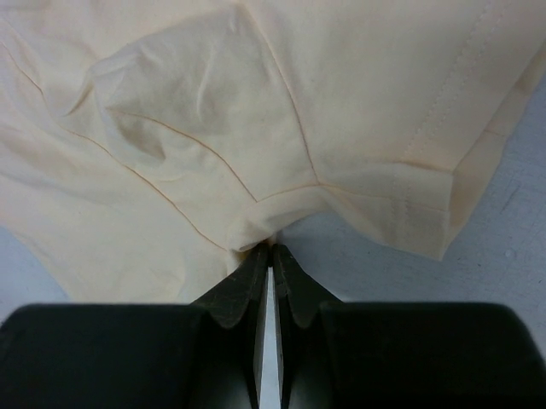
### How much distance separates the camera from the surface at x=171, y=378? (in cm)
approx. 3.1 centimeters

### Does the surface at x=350, y=151 fall at a range of less than 6 centimeters from the camera?
no

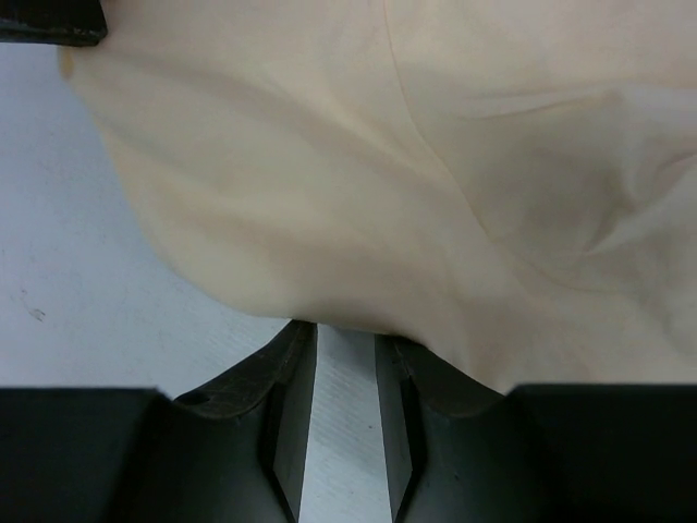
### How much distance separates the camera from the surface at x=513, y=373? (in cm)
approx. 13.8 centimeters

### Does the surface at x=291, y=166 fall at a range of less than 30 centimeters from the camera?
yes

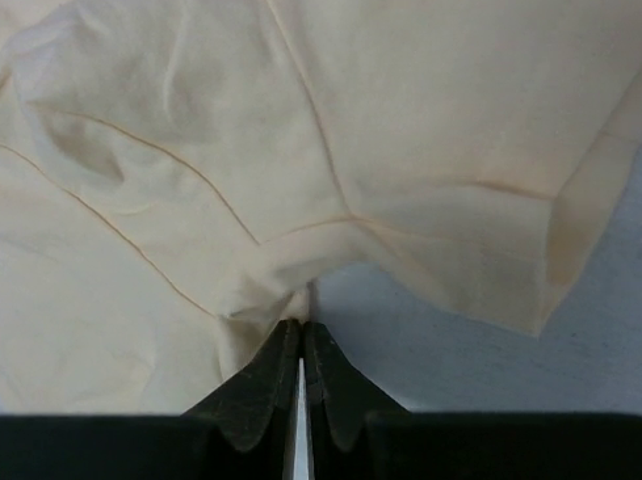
### How much distance separates the camera from the surface at x=369, y=28? (in cm)
approx. 11.4 centimeters

### Does the surface at x=138, y=110 fall at a range of less than 7 centimeters from the camera?
no

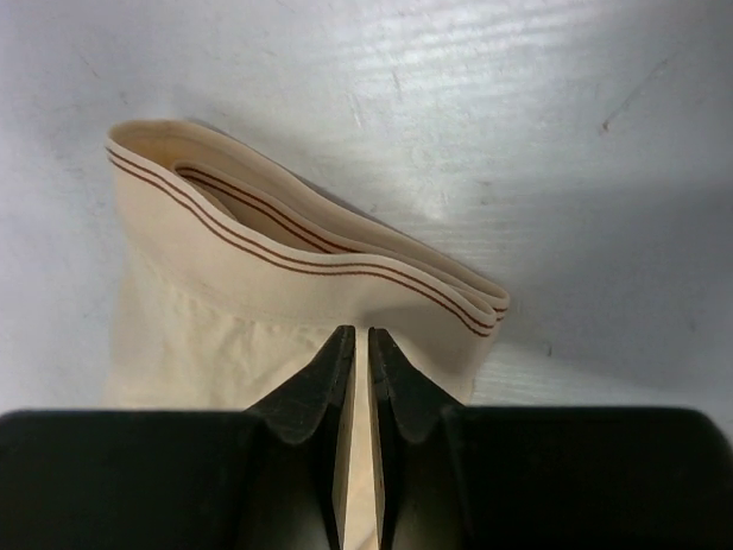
### How much distance separates the camera from the surface at x=715, y=330? (in cm)
approx. 12.3 centimeters

### Does the surface at x=731, y=231 fall at a range of less than 6.9 centimeters from the camera?
no

